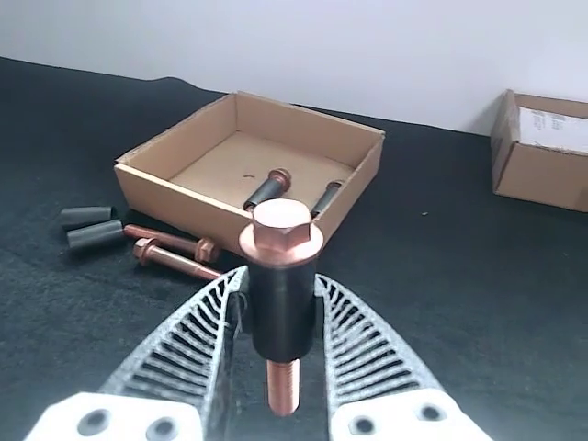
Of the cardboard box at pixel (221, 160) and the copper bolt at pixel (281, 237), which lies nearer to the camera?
the copper bolt

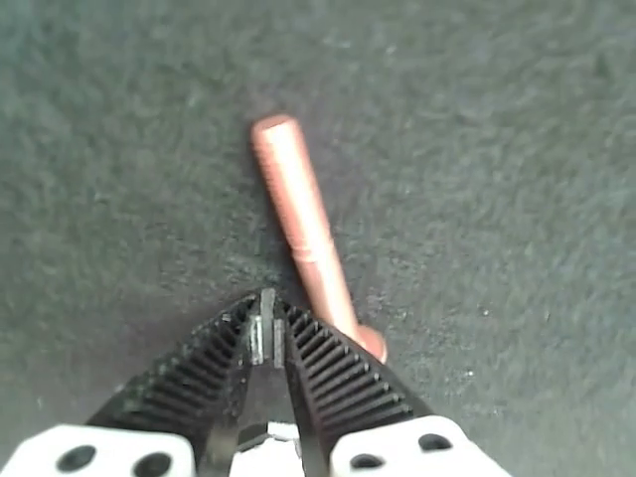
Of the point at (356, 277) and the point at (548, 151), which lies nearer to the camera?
the point at (548, 151)

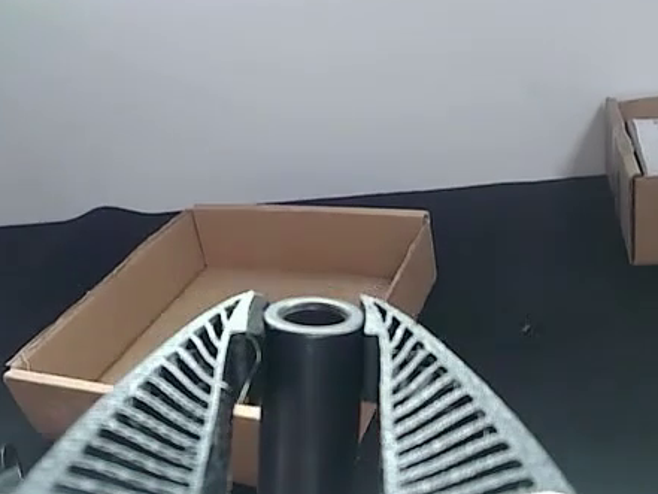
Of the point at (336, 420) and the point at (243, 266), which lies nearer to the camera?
the point at (336, 420)

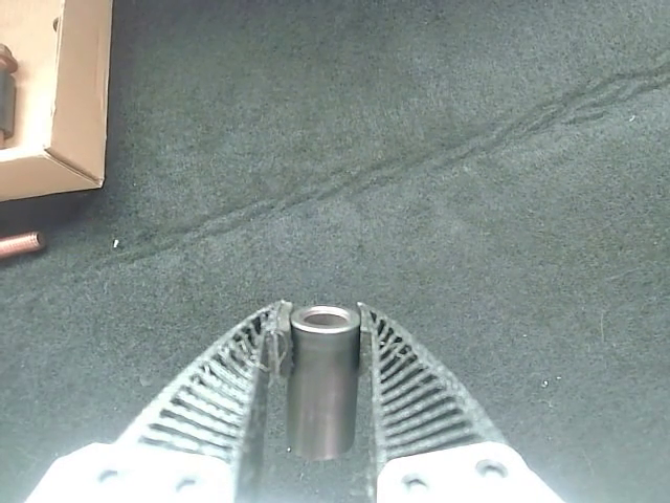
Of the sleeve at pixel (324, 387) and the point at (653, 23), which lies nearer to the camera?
the sleeve at pixel (324, 387)

